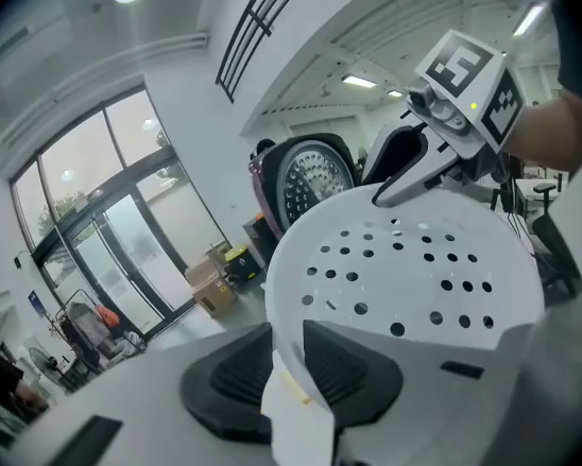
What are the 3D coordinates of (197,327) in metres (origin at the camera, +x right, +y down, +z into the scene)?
(-1.410, 1.417, 1.967)

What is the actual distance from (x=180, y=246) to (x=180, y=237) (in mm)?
171

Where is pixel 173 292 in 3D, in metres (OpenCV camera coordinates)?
(-2.141, 1.073, 2.408)

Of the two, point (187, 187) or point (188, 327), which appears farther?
point (187, 187)

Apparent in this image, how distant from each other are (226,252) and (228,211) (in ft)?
2.556

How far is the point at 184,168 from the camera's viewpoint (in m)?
2.341

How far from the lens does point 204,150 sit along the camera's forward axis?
8.123ft

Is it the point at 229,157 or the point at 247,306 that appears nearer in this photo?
the point at 247,306

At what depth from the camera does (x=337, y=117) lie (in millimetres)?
4093

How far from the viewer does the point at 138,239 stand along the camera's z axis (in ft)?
6.850

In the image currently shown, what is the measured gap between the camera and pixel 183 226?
2.519m

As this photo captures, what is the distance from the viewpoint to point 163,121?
2046 millimetres

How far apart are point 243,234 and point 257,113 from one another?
6.954 feet

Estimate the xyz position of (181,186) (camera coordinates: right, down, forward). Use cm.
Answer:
(-195.3, -85.9, 247.7)

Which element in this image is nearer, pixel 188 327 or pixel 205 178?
pixel 188 327

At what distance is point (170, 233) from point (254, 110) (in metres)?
2.463

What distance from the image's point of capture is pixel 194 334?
5.987 feet

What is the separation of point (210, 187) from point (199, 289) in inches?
67.72

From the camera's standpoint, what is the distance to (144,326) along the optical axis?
2030 millimetres

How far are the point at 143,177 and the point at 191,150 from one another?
0.965m

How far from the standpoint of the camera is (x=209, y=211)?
8.657 ft
